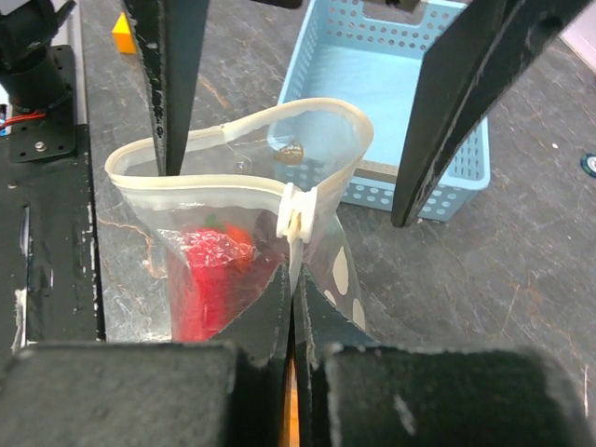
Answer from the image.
### what is distance between the zipper at x=212, y=182 and the surface at x=300, y=338
No need to be exact.
0.07 m

### If I drew a straight line from the surface at x=495, y=213 to the surface at x=126, y=333, how long would it be? No need to be exact.
0.40 m

### Next, the distance between the surface at x=41, y=267 and the surface at x=189, y=33. No need to be exact.
0.35 m

### How much depth separates the zipper at x=212, y=182 from the surface at x=495, y=213? No need to be exact.
0.31 m

### Measure the straight-line distance from the surface at x=558, y=233 to the surface at x=518, y=34. No need to be exact.
0.40 m

### If I'm looking through this camera, how far away is the surface at x=558, y=233? No need to be exact.
0.44 m

### How far back from the lens is the surface at x=126, y=333? No need to be exact.
0.36 m

